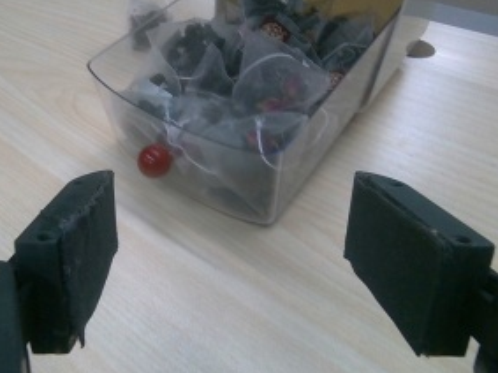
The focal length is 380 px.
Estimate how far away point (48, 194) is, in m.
0.22
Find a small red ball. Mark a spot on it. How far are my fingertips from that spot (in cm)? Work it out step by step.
Where the fingertips would meet: pixel (226, 191), depth ≈ 11.2 cm
Small red ball: pixel (153, 159), depth ≈ 19.2 cm
Forward = object depth − fingertip depth = 19.2 − 11.2 = 8.0 cm
Right of the fingertips ≈ -3.0 cm
Down from the fingertips ≈ -1.1 cm
Distance = √(forward² + right² + down²) = √(8.0² + (-3.0)² + (-1.1)²) = 8.6 cm
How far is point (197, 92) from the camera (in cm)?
23.7
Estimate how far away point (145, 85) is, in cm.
23.2
